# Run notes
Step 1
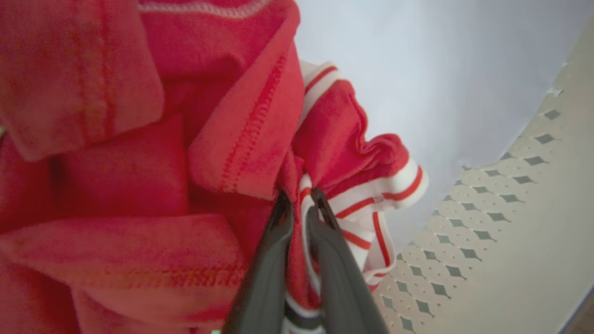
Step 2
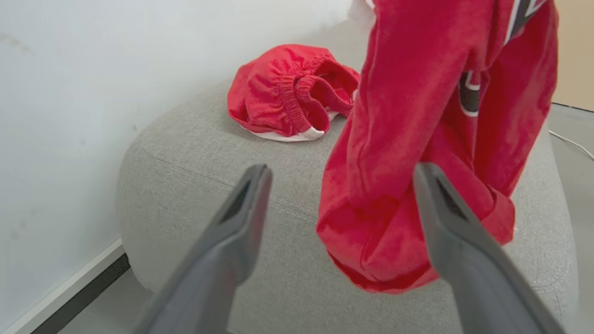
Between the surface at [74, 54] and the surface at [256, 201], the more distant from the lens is the surface at [74, 54].
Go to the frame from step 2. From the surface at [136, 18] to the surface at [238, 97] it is 24.5 centimetres.
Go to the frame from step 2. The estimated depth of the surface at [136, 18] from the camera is 54.0 centimetres.
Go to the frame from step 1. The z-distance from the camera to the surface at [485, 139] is 26.8 centimetres.
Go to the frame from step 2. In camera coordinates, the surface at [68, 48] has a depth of 46.8 centimetres.
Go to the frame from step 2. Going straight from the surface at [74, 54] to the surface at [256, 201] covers 50.0 centimetres.
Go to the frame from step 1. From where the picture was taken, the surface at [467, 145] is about 26.8 centimetres away.
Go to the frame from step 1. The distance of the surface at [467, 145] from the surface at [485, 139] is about 2.6 centimetres.
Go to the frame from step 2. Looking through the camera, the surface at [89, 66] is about 50.2 centimetres away.
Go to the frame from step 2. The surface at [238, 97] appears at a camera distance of 43.4 centimetres.
